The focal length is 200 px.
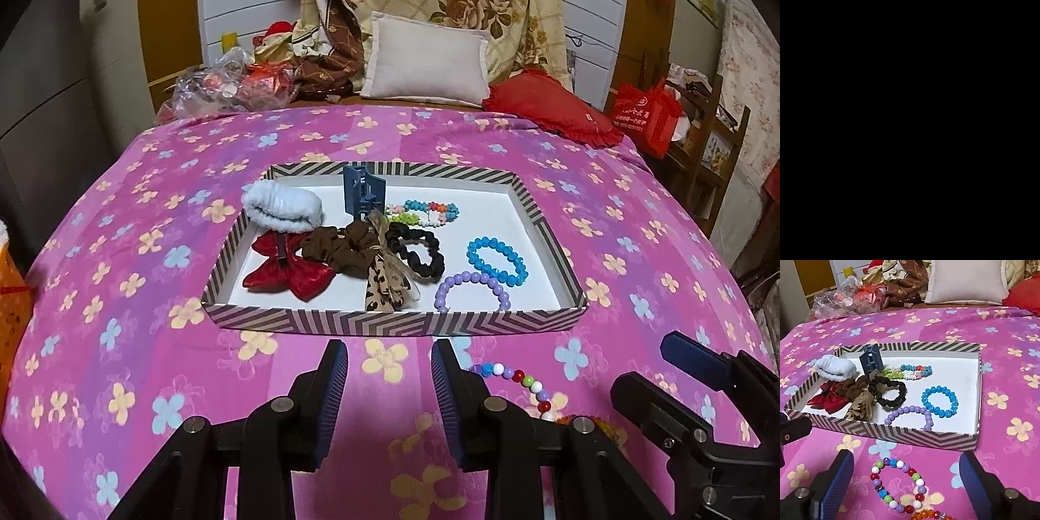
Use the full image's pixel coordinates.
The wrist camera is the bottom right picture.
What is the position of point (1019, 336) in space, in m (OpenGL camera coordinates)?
(0.288, 0.145, -0.452)

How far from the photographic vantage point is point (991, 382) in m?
0.327

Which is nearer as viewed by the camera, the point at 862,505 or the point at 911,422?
the point at 862,505

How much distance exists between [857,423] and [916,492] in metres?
0.118

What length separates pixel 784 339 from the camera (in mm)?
749

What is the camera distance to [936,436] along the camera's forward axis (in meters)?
0.225

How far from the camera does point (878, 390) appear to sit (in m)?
0.341

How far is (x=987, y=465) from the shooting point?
21.2 cm

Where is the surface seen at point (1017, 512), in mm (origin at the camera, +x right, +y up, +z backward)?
(44, -48, -59)

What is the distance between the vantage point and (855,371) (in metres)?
0.404

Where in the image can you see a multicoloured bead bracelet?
[899, 485]

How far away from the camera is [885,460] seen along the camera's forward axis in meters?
0.234

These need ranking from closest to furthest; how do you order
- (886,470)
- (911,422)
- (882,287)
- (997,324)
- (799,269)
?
(886,470), (911,422), (997,324), (882,287), (799,269)

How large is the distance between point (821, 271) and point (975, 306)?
111.7cm

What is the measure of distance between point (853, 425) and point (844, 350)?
0.272 meters

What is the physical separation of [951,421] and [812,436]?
0.227 meters

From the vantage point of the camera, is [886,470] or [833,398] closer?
[886,470]

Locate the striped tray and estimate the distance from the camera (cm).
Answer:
(900,435), 24.3 cm

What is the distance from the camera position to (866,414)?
0.291 m
